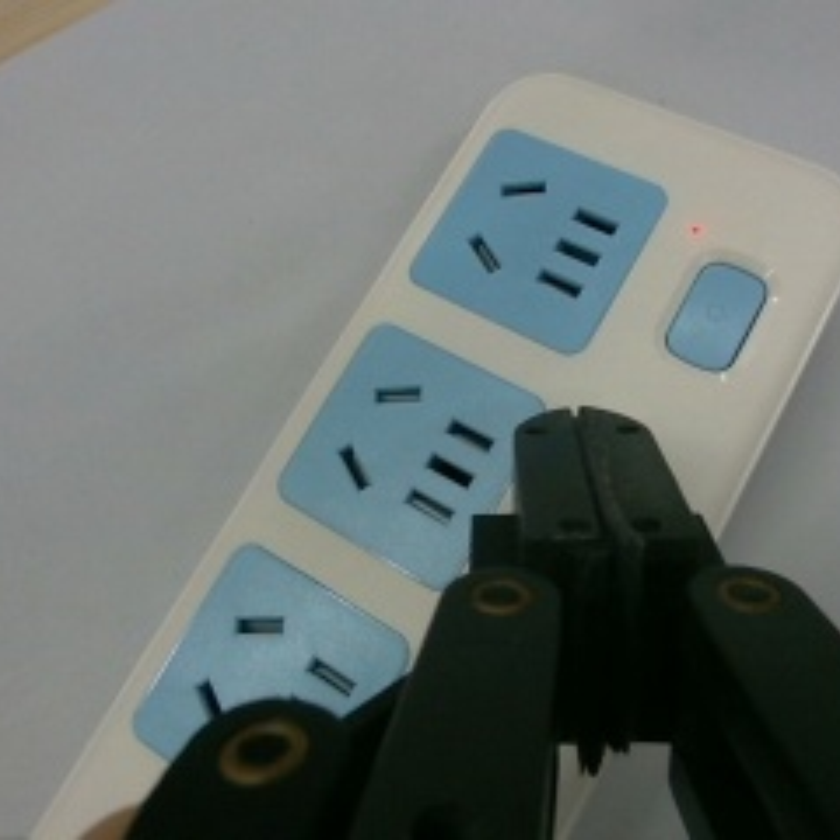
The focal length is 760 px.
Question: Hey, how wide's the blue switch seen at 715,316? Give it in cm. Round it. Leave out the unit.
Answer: 1

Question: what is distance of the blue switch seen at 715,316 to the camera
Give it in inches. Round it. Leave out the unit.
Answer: 5

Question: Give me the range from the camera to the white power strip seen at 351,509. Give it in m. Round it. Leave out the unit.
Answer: 0.12

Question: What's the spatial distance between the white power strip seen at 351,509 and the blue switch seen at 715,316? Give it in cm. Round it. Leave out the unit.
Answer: 7

